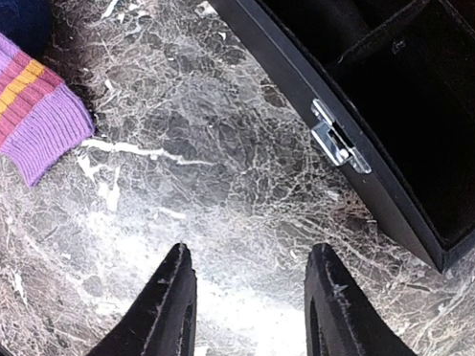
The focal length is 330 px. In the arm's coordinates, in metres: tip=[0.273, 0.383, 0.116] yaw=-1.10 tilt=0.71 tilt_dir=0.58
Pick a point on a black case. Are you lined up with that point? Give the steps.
Black case: pixel (402, 77)
Going straight down, the gripper lands at: (270, 216)
Gap right in the image ≈ 0.077 m
Gap up in the image ≈ 0.079 m
Image right, in the arm's axes = (cos(yaw), sin(yaw)) = (cos(-1.10), sin(-1.10)) = (0.454, -0.891)
Image up, in the arm's axes = (-sin(yaw), cos(yaw)) = (0.891, 0.454)
Move = gap right * image right + gap up * image up = 0.077 * (0.454, -0.891) + 0.079 * (0.891, 0.454) = (0.105, -0.033) m
Goal = tip + move = (0.273, 0.383) + (0.105, -0.033) = (0.378, 0.350) m
Length of the move = sqrt(0.105^2 + (-0.033)^2) = 0.110 m
Lined up (within 0.02 m)? 0.110 >= 0.02, so no
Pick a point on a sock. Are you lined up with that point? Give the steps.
Sock: pixel (21, 106)
Going straight down, the gripper lands at: (270, 216)
Gap right in the image ≈ -0.158 m
Gap up in the image ≈ 0.065 m
Image right, in the arm's axes = (cos(yaw), sin(yaw)) = (cos(-1.10), sin(-1.10)) = (0.454, -0.891)
Image up, in the arm's axes = (-sin(yaw), cos(yaw)) = (0.891, 0.454)
Move = gap right * image right + gap up * image up = -0.158 * (0.454, -0.891) + 0.065 * (0.891, 0.454) = (-0.014, 0.170) m
Goal = tip + move = (0.273, 0.383) + (-0.014, 0.170) = (0.259, 0.553) m
Length of the move = sqrt((-0.014)^2 + 0.170^2) = 0.171 m
Lined up (within 0.02 m)? 0.171 >= 0.02, so no
